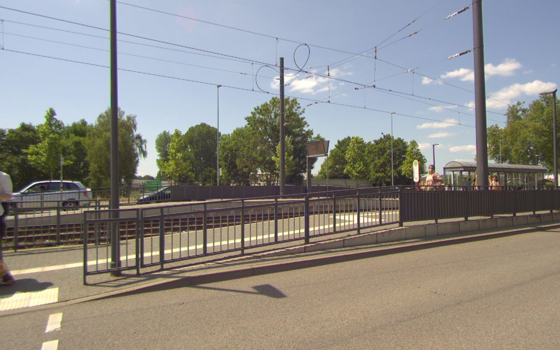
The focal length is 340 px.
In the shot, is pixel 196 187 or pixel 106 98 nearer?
pixel 106 98

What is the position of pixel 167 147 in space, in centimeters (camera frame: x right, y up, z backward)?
(-1189, 280, -3551)

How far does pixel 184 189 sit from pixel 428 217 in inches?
499

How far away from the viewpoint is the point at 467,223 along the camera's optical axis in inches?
382

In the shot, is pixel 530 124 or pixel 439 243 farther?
pixel 530 124

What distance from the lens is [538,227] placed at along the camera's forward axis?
10.7 m

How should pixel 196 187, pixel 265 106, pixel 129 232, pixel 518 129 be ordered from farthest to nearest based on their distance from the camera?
pixel 518 129, pixel 265 106, pixel 196 187, pixel 129 232

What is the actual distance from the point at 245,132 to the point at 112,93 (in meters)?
58.7

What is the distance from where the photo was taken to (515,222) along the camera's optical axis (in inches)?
427

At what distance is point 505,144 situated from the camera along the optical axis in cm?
7151

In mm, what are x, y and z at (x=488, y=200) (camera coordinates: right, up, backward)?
(6384, -747, -10645)

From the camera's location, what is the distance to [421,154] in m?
55.9

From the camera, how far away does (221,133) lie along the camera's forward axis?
66273 mm

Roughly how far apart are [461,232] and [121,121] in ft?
191

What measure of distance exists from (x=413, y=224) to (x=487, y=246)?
1.56 meters

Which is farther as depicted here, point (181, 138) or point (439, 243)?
point (181, 138)

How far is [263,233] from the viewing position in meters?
7.43

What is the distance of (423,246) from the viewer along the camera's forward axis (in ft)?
25.1

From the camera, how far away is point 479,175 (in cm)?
1117

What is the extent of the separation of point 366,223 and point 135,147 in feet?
192

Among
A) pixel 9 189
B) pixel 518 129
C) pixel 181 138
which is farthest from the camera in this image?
pixel 518 129

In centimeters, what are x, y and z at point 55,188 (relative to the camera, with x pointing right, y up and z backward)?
(-1095, -63, -1621)

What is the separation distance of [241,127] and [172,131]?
106ft
